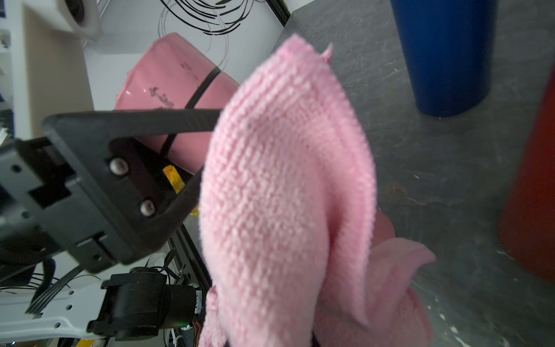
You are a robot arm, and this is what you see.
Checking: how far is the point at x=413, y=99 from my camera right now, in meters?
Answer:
Maybe 0.256 m.
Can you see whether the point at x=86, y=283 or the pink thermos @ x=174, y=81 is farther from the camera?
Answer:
I'd go with the point at x=86, y=283.
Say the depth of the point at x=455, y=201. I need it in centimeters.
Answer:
Around 18.9 cm.
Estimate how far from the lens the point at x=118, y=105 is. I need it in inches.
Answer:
Close to 3.7 in.
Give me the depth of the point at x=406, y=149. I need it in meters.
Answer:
It's 0.237 m away.
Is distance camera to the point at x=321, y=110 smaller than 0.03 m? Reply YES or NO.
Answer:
NO
